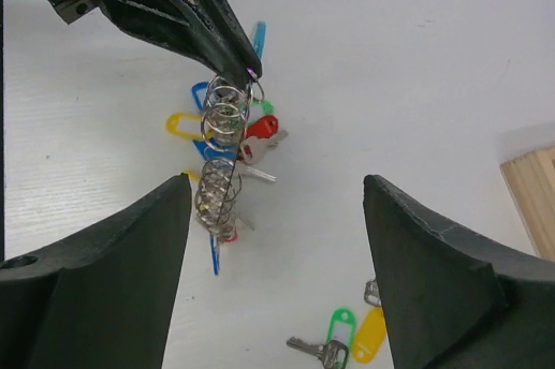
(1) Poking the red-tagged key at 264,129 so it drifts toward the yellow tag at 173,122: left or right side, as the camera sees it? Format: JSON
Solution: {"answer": "right"}
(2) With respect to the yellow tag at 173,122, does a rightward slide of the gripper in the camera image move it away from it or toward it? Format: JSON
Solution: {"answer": "away from it"}
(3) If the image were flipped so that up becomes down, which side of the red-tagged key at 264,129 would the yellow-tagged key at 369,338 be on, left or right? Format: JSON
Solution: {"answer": "right"}
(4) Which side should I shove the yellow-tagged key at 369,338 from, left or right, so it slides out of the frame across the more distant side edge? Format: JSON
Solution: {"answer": "right"}
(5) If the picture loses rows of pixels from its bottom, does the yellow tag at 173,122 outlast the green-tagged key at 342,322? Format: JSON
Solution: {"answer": "yes"}
